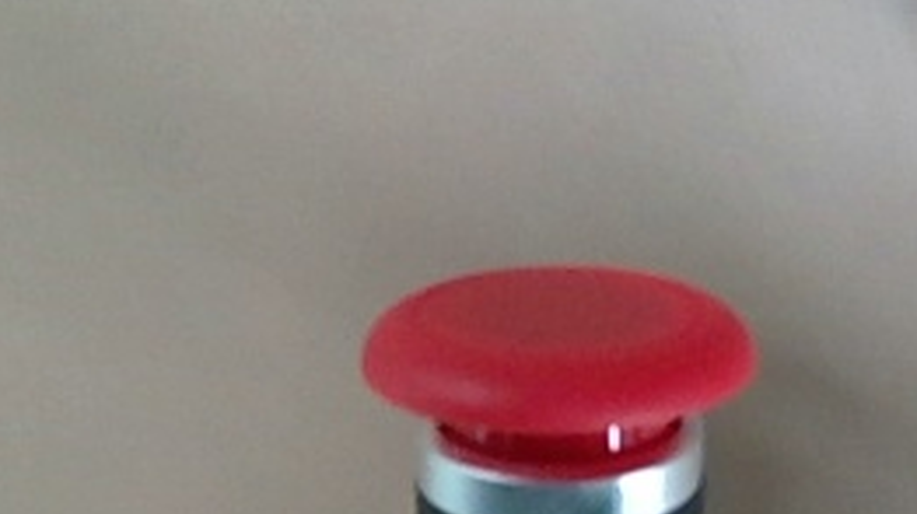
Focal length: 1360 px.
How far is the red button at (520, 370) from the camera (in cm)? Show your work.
True size ≈ 3.9 cm
Edge pixels: (365, 370), (750, 370)
Size in the image = 750 - 365 = 385 px
Depth = focal length · true size / size in the image = 1360 · 3.9 / 385 = 13.8 cm
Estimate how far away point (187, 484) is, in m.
0.279
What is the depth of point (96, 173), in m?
0.268
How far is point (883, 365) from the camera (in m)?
0.257
